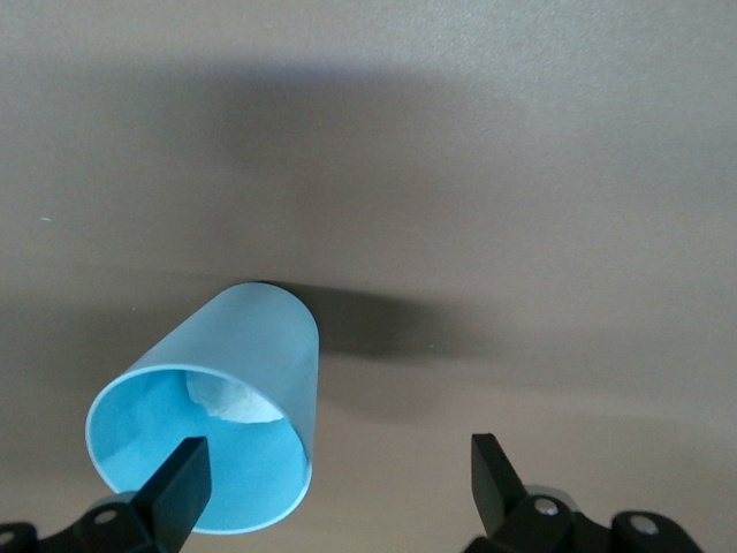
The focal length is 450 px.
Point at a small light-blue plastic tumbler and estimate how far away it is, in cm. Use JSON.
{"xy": [232, 379], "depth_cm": 13.8}
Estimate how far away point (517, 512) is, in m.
0.103
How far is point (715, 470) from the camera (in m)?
0.243
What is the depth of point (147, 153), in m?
0.188
